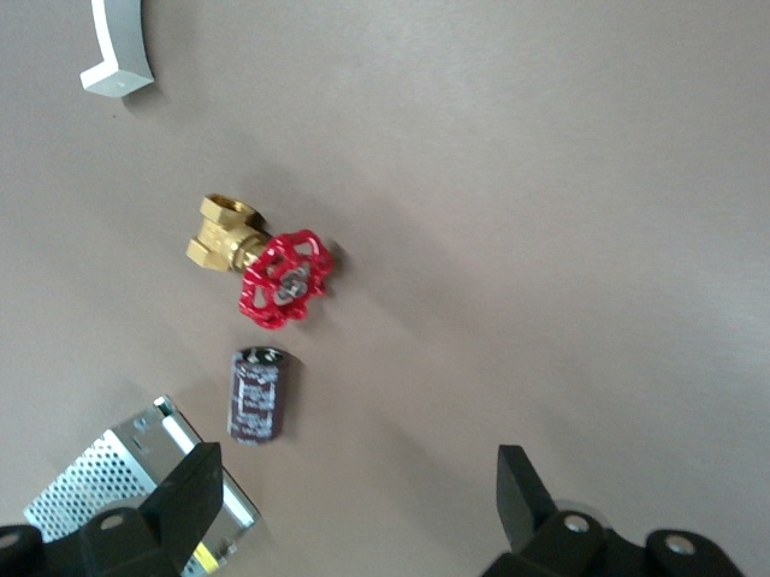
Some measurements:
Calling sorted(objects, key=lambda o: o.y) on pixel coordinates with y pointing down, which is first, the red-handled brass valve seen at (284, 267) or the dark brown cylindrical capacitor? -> The red-handled brass valve
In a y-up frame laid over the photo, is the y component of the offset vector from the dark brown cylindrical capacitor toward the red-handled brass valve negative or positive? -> Positive
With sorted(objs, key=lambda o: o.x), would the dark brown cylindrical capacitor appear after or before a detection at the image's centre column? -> Before
